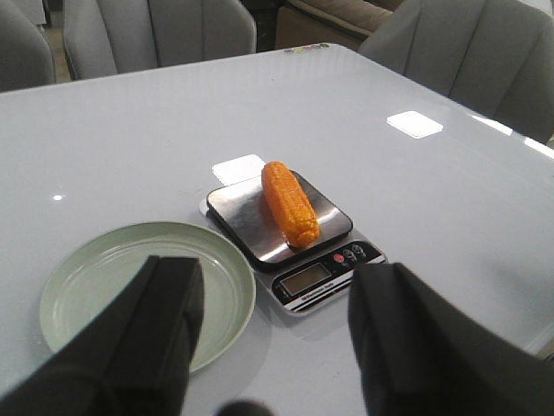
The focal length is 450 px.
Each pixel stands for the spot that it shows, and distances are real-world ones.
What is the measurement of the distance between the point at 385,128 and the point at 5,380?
2.174 ft

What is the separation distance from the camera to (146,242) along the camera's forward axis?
50.9 cm

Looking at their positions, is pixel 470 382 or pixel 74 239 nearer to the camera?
pixel 470 382

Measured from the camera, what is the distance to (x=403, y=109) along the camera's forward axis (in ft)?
2.875

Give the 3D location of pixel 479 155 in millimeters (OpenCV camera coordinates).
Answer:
(345, -89, 764)

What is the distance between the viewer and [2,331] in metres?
0.423

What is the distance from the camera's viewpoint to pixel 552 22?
98.1cm

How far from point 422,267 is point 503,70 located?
0.746 metres

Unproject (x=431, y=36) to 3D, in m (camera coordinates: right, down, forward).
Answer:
(0.380, -0.422, 1.089)

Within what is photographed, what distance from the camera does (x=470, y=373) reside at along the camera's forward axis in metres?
0.071

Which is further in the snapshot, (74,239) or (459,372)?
(74,239)

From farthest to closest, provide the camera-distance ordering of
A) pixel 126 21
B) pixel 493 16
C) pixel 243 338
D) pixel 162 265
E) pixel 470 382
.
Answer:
pixel 126 21
pixel 493 16
pixel 243 338
pixel 162 265
pixel 470 382

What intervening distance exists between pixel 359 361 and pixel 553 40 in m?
1.138

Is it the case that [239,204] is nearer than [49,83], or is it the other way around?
[239,204]

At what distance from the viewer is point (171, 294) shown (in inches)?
3.85

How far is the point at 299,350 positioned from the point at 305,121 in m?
0.465

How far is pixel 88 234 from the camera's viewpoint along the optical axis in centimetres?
53.3

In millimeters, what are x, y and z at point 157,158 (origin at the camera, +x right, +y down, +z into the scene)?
(-177, -74, 666)

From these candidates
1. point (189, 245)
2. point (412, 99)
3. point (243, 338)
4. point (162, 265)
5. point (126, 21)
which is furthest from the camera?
point (126, 21)

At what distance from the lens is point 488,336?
3.11 inches

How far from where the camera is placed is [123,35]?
3.634ft

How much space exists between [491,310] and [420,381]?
0.479m

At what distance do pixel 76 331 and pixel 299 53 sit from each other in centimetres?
83.6
